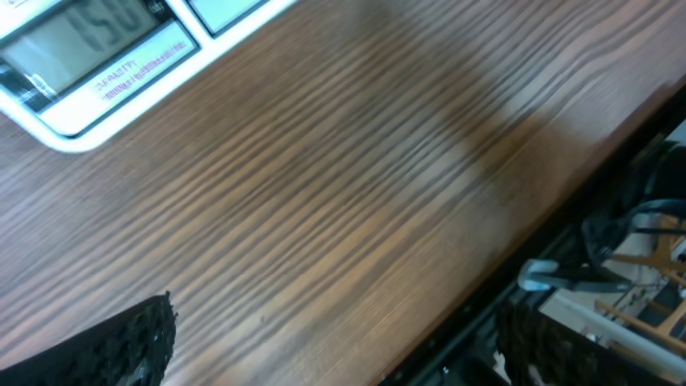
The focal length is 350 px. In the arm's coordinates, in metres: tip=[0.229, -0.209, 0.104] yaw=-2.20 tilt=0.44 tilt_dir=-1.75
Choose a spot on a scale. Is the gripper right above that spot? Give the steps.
Scale: at (99, 55)
Going straight down, the gripper lands at: (263, 202)
Error right in the picture ≈ -0.065 m
Error up in the picture ≈ 0.074 m
Picture right, in the arm's axes = (cos(yaw), sin(yaw)) = (cos(-2.20), sin(-2.20)) = (-0.589, -0.808)
Picture up, in the arm's axes = (-sin(yaw), cos(yaw)) = (0.808, -0.589)
Move = error right × picture right + error up × picture up = -0.065 × (-0.589, -0.808) + 0.074 × (0.808, -0.589) = (0.098, 0.009) m
New position = tip + move = (0.229, -0.209) + (0.098, 0.009) = (0.327, -0.200) m
Length of the move = √(0.098² + 0.009²) = 0.098 m
Lined up (within 0.02 m)? 0.098 ≥ 0.02, so no
